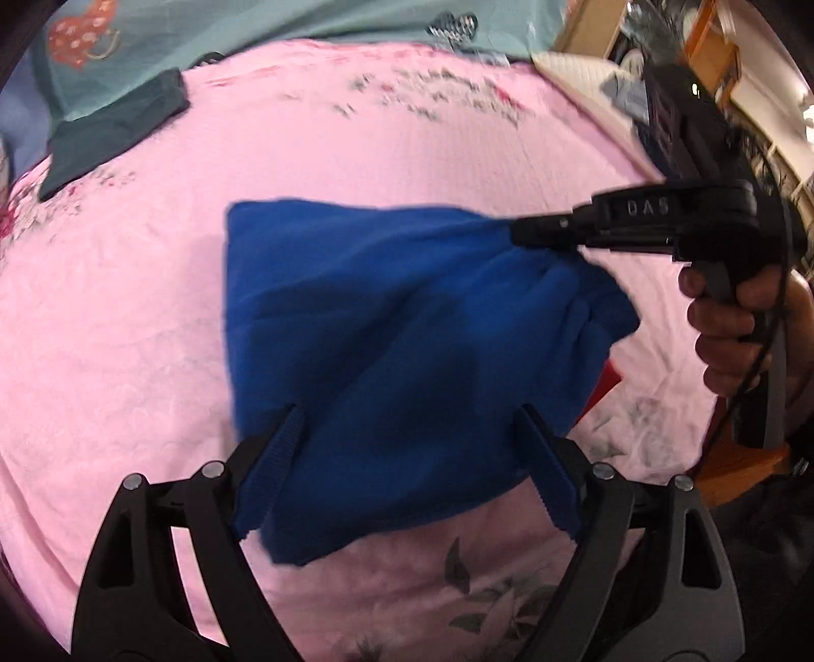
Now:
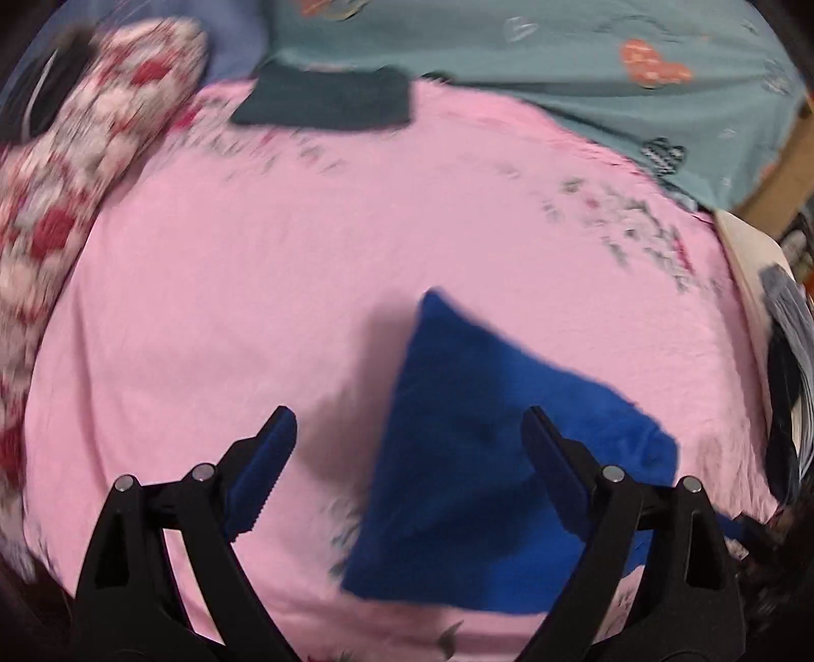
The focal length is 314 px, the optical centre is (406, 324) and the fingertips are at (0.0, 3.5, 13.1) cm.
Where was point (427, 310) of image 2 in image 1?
[232, 225]
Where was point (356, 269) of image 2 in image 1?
[166, 243]
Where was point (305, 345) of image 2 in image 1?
[143, 331]
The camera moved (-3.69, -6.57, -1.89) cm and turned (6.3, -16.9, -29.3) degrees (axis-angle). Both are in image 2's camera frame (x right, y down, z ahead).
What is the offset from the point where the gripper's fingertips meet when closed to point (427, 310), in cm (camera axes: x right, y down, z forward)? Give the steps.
Same point in image 1: (232, 225)
Lens distortion: too large to triangulate
Depth ≈ 21.8 cm
Right of the camera = (x - centre x) × depth / focal length = (427 - 406) × 21.8 / 314 = 1.5 cm
Down from the camera = (y - centre y) × depth / focal length = (310 - 324) × 21.8 / 314 = -1.0 cm
Offset = (right, down, depth) - fingertips = (1.5, -1.0, 21.8) - (0.0, 3.5, 13.1) = (1.5, -4.5, 8.7) cm
Is that point where the fingertips would close? no
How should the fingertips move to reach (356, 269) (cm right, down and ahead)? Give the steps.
Same point in image 1: (166, 243)
Lens distortion: too large to triangulate
Depth ≈ 25.8 cm
Right of the camera ≈ -4.2 cm
Down from the camera ≈ -4.7 cm
Offset = (right, down, depth) - fingertips = (-4.2, -4.7, 25.8) - (0.0, 3.5, 13.1) = (-4.2, -8.2, 12.7) cm
Is that point where the fingertips would close? no
